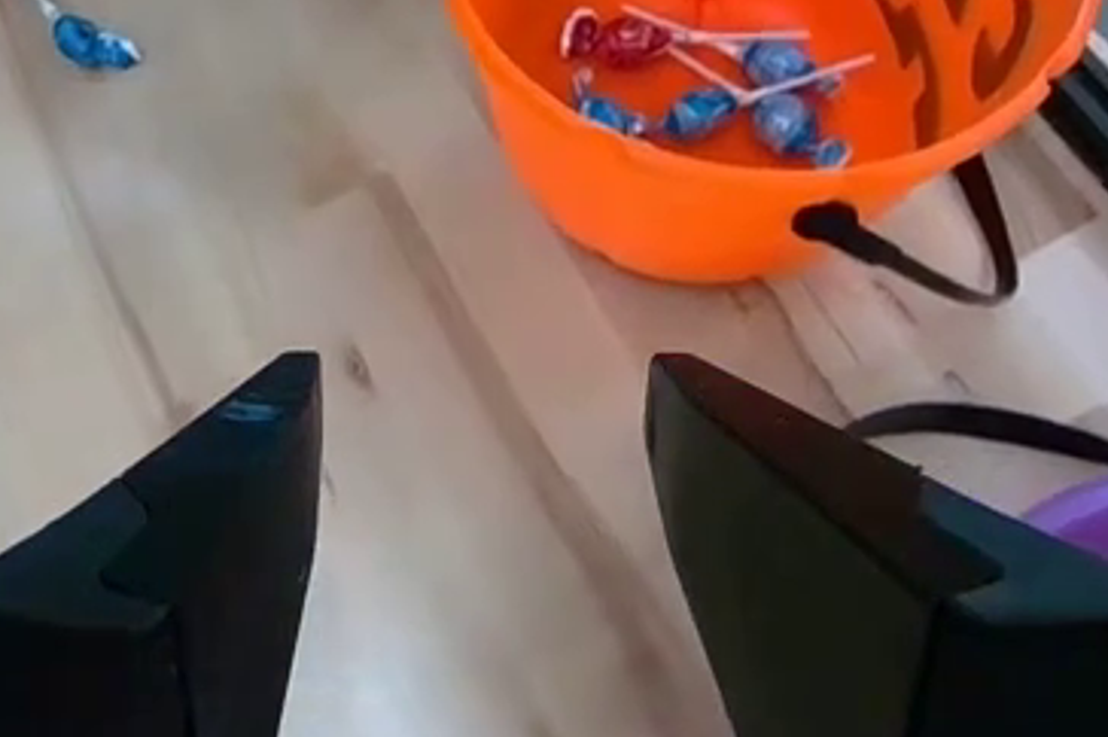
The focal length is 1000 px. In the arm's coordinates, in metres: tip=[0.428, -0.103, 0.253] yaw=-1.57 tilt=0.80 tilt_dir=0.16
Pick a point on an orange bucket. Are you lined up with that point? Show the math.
Orange bucket: pixel (710, 80)
Where the gripper would land if lowered straight down: (563, 595)
Error right in the picture ≈ 0.068 m
Error up in the picture ≈ 0.190 m
Picture right, in the arm's axes = (cos(yaw), sin(yaw)) = (cos(-1.57), sin(-1.57)) = (0.001, -1.000)
Picture up, in the arm's axes = (-sin(yaw), cos(yaw)) = (1.000, 0.001)
Move = error right × picture right + error up × picture up = 0.068 × (0.001, -1.000) + 0.190 × (1.000, 0.001) = (0.190, -0.068) m
New position = tip + move = (0.428, -0.103) + (0.190, -0.068) = (0.618, -0.171) m
Distance to move = √(0.190² + (-0.068)²) = 0.202 m
Lined up (within 0.02 m)? 0.202 ≥ 0.02, so no
